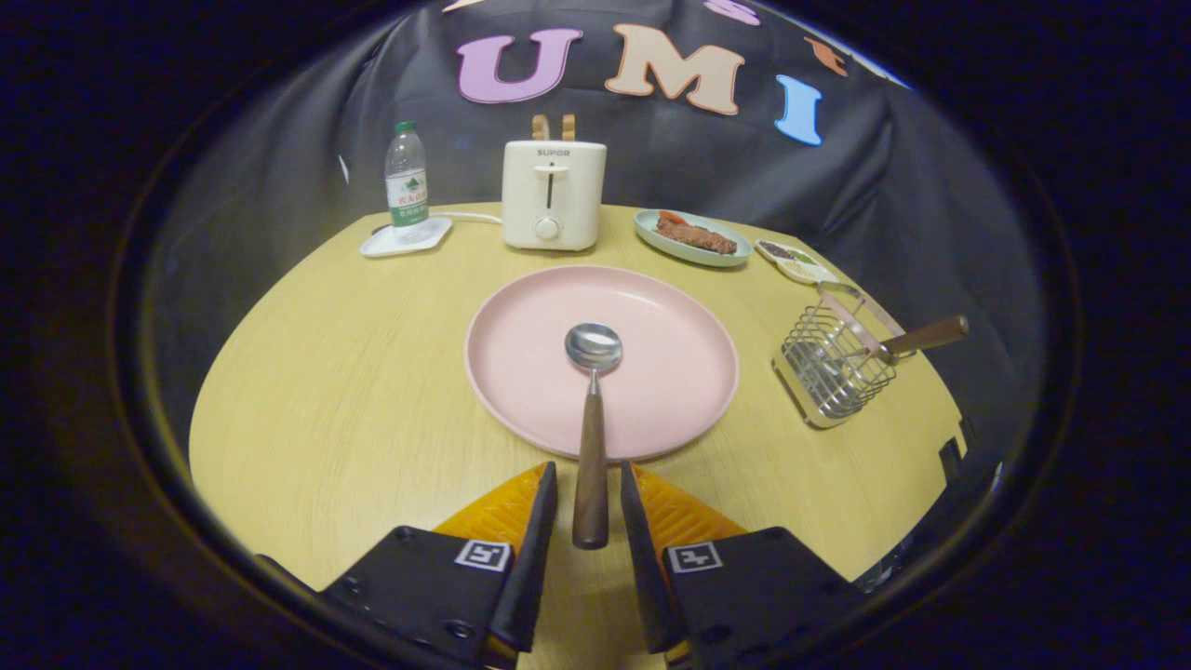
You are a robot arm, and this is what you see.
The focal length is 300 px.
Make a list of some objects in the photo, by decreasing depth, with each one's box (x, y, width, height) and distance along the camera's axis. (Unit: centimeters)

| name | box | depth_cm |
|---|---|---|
| light green plate | [635, 209, 118, 58] | 48.8 |
| cooked steak | [657, 210, 80, 44] | 46.7 |
| white coaster | [360, 217, 92, 41] | 36.2 |
| white toaster | [502, 140, 105, 110] | 30.1 |
| green plastic bottle | [385, 121, 46, 123] | 30.0 |
| pink plate | [464, 265, 275, 196] | 23.3 |
| utensil with wooden handle | [565, 323, 57, 226] | 22.8 |

